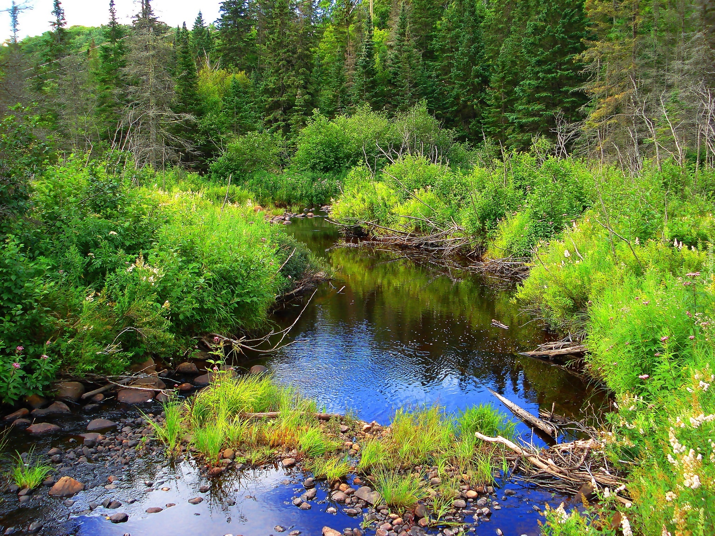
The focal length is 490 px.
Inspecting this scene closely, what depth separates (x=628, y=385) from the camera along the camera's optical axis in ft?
20.8

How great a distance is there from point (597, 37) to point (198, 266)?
47.8 m

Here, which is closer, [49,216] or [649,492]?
[649,492]

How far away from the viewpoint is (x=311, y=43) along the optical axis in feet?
207

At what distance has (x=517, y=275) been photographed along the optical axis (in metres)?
15.0

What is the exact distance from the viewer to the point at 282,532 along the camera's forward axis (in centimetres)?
466

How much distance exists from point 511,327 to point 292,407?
6.17 metres

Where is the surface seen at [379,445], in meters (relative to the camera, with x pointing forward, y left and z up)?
(5.81, -0.26, -2.10)

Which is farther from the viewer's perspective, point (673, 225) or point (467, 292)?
point (467, 292)

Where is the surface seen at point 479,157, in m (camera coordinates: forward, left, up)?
(22.67, -5.62, 5.11)

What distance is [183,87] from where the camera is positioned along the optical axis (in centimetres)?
4456

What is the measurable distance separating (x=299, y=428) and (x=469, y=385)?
3338 millimetres

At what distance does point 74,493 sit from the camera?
4957mm

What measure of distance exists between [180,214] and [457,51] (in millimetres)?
52149

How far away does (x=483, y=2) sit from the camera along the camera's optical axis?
213 feet

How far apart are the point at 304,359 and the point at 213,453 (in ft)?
12.1

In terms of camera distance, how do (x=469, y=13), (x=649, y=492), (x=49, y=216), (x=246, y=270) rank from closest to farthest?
(x=649, y=492) < (x=49, y=216) < (x=246, y=270) < (x=469, y=13)

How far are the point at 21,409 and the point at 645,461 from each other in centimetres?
725

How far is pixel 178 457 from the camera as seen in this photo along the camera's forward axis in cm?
580

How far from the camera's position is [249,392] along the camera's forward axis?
22.2 ft

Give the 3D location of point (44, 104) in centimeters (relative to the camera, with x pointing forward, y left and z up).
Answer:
(3153, 2009, 1048)

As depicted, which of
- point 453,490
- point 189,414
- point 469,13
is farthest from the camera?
point 469,13

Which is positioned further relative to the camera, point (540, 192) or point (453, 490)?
point (540, 192)
